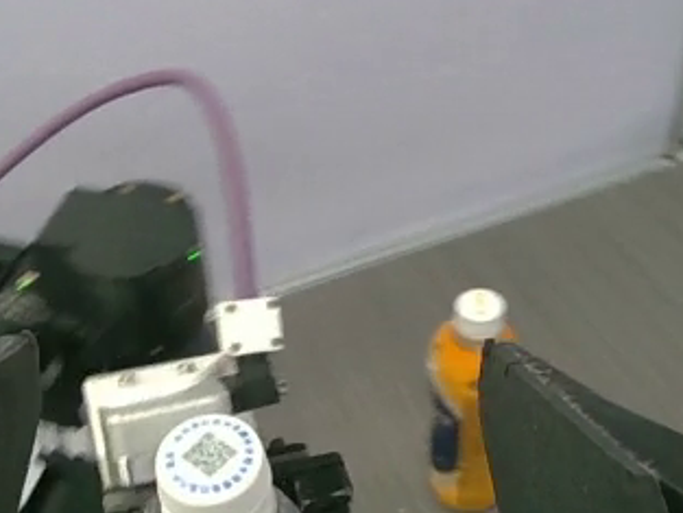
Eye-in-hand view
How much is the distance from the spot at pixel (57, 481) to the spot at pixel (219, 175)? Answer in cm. ~37.3 cm
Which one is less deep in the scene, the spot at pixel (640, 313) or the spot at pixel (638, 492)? The spot at pixel (638, 492)
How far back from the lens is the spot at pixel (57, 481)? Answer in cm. ~57.1 cm
